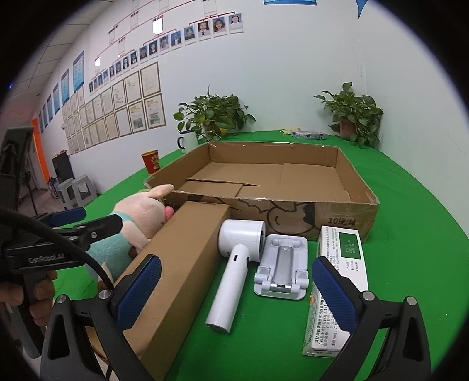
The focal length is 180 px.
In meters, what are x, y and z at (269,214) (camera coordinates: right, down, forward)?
(0.050, 0.019, 0.268)

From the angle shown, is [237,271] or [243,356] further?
[237,271]

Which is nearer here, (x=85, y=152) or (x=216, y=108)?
(x=216, y=108)

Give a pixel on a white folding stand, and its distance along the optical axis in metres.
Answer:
[283, 267], 0.211 metres

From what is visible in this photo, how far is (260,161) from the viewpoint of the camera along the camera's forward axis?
23.26 inches

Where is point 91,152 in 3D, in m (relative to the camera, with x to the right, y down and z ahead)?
(-2.204, -0.768, 2.003)

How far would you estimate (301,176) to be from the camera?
1.554 feet

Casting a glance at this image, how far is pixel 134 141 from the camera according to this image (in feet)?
5.535

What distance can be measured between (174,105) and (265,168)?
1.288 m

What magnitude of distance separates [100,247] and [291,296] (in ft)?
0.769

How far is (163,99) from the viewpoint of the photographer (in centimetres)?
136.5

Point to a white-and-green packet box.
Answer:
(353,271)

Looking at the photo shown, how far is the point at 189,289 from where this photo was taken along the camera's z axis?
0.168 m

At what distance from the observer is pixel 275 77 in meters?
1.043

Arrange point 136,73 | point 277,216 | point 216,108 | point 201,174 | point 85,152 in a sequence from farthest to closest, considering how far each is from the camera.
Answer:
point 85,152 > point 136,73 > point 216,108 > point 201,174 > point 277,216

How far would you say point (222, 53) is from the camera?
103.5 centimetres

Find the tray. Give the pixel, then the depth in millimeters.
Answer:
(293, 216), 257 millimeters

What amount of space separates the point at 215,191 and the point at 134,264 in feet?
0.956

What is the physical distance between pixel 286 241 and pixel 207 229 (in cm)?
11.3

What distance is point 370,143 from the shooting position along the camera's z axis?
0.809 m
